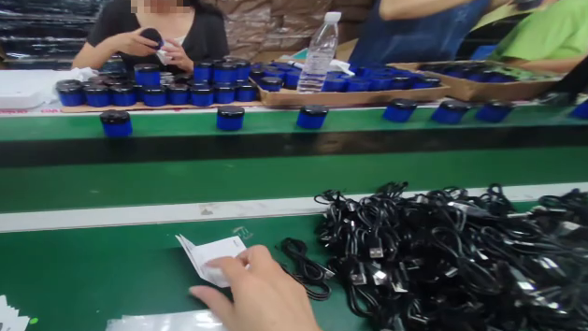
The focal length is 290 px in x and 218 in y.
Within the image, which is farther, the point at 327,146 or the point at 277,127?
the point at 327,146

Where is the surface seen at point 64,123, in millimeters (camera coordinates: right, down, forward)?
(-499, -131, 558)

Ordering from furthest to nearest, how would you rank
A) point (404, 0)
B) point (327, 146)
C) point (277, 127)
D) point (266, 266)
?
1. point (327, 146)
2. point (404, 0)
3. point (277, 127)
4. point (266, 266)

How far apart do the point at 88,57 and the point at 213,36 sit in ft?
1.327

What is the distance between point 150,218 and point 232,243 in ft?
0.389

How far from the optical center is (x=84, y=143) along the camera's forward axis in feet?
1.895

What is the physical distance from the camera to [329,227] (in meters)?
0.381

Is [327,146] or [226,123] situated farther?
[327,146]

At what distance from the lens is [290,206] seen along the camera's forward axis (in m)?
0.438

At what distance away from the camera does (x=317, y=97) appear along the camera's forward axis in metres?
0.810

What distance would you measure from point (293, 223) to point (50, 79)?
2.560 feet

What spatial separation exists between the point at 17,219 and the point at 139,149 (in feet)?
1.367

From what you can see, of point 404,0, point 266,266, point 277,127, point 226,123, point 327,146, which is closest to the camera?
point 266,266

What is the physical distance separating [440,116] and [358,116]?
0.184 meters

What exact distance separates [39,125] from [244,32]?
2.889 m

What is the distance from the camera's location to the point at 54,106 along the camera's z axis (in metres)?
0.623

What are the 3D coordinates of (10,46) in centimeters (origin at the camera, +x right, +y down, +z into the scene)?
(-215.4, -126.1, 191.5)

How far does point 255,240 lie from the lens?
35.7 centimetres

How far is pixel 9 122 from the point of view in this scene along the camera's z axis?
1.760 feet

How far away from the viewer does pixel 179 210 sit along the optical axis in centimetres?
37.4

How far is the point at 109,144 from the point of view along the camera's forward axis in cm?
60.3

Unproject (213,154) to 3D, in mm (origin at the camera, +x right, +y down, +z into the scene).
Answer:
(-239, -45, 866)

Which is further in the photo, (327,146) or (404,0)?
(327,146)
